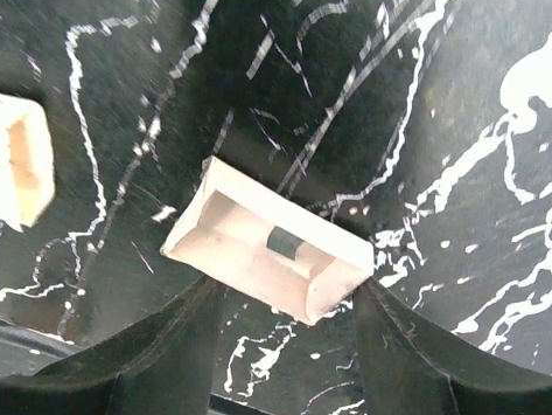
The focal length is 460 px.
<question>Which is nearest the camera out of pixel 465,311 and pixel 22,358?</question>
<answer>pixel 465,311</answer>
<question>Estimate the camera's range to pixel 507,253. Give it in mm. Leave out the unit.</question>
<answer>141</answer>
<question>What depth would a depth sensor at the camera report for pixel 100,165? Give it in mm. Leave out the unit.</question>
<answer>134</answer>
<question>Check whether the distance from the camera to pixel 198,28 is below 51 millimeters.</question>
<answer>No.</answer>
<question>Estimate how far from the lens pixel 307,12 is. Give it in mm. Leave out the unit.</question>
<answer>102</answer>
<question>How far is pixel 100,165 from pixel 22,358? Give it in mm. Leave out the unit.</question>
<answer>130</answer>
